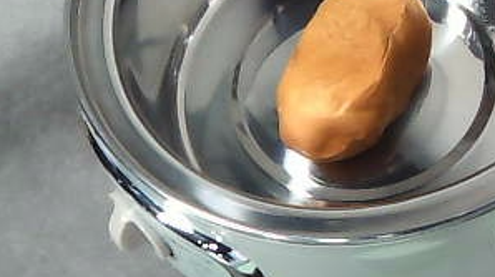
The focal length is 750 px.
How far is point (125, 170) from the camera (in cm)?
30.4
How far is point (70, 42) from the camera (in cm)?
32.6
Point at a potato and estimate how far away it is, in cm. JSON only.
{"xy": [354, 70], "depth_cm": 32.3}
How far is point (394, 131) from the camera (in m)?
0.377
